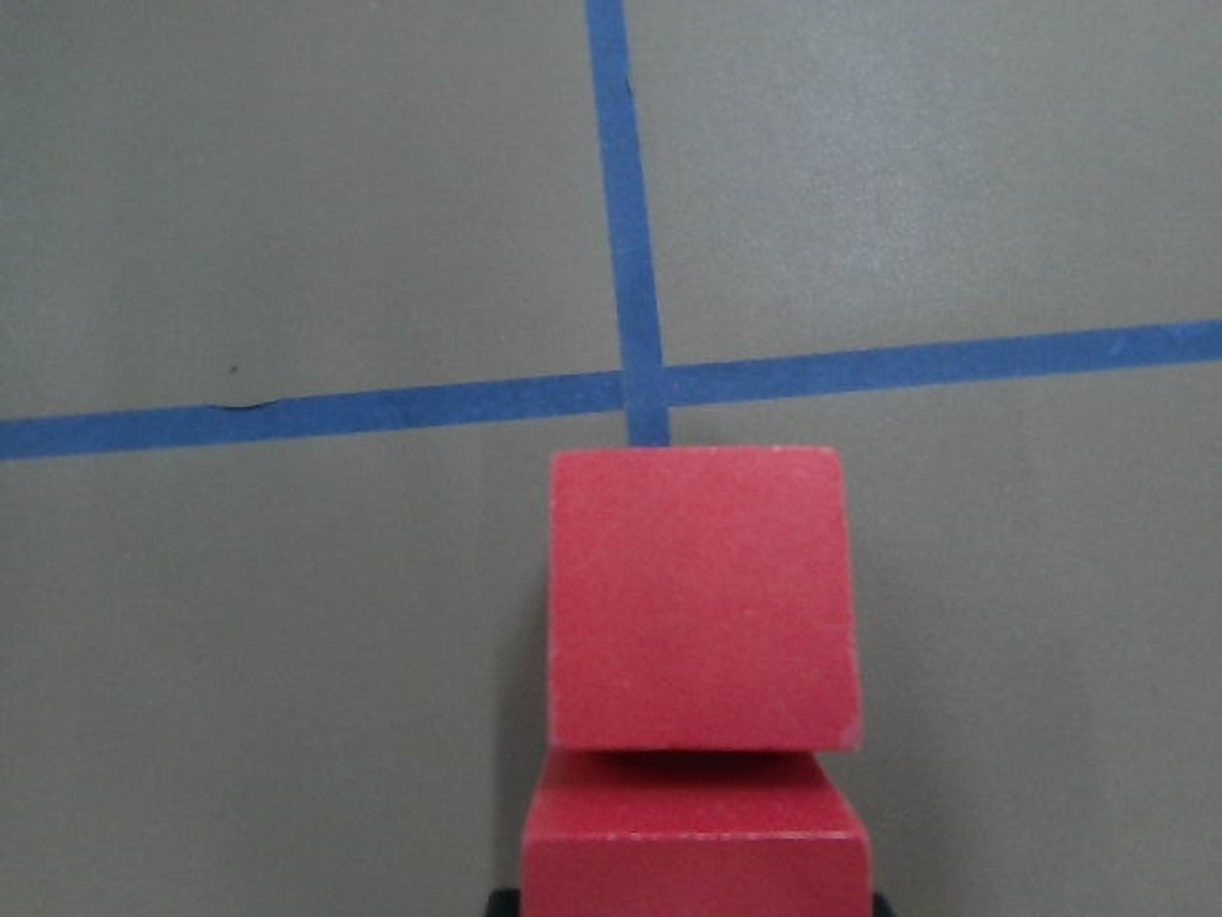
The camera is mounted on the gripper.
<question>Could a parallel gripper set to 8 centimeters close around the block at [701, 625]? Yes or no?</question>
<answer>Yes.</answer>
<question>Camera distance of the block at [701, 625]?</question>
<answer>14.4 centimeters.</answer>
